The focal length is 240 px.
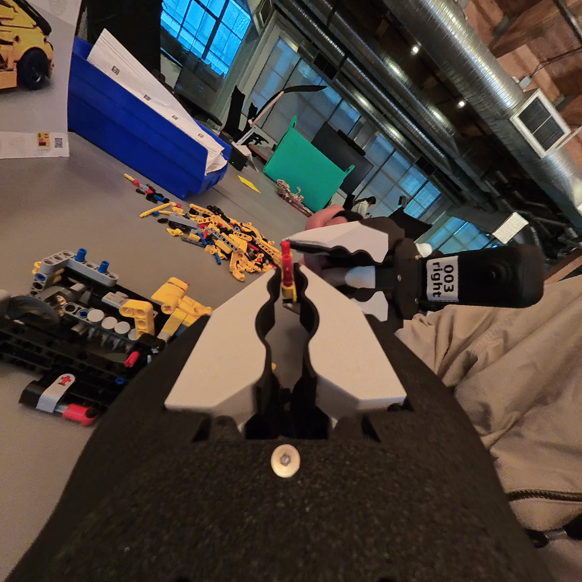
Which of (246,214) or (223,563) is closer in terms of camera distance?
(223,563)

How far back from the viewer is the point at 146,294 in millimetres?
237

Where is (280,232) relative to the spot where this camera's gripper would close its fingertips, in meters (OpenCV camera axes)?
(-0.029, -0.150, 0.528)

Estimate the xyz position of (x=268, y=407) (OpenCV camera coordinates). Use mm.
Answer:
(-19, 101, 212)

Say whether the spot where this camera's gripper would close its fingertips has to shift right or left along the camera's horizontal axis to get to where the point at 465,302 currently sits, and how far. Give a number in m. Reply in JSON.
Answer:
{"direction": "right", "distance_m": 0.142}

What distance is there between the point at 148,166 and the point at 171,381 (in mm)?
462

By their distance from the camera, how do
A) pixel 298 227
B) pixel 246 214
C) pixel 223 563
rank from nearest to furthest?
pixel 223 563
pixel 246 214
pixel 298 227

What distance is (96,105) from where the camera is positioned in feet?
1.188

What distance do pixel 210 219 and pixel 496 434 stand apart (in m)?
0.492

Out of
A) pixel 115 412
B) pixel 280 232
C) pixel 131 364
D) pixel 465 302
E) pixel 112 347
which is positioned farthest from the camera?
pixel 280 232

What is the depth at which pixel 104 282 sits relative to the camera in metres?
0.186

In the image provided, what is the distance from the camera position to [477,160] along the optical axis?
448.6 centimetres

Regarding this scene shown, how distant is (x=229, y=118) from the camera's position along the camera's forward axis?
8.699 feet

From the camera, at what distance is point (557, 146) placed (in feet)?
9.296

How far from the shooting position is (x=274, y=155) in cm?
129.6

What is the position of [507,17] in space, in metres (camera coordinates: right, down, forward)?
(2.448, -3.088, 2.760)

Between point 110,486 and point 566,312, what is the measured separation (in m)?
0.436

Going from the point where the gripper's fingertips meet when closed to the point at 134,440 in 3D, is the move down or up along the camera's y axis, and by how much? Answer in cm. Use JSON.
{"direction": "down", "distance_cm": 4.9}

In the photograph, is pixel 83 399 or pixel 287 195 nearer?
pixel 83 399

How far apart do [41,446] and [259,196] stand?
0.829 m

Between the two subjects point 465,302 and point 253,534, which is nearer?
point 253,534

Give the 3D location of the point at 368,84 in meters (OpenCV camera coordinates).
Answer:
(1.471, -3.915, 4.621)

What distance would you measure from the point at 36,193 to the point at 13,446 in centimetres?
24.7

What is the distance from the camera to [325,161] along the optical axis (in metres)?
1.270

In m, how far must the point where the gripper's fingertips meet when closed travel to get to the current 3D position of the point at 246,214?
0.507

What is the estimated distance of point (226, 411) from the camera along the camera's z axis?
0.064 meters

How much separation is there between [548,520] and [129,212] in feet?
1.770
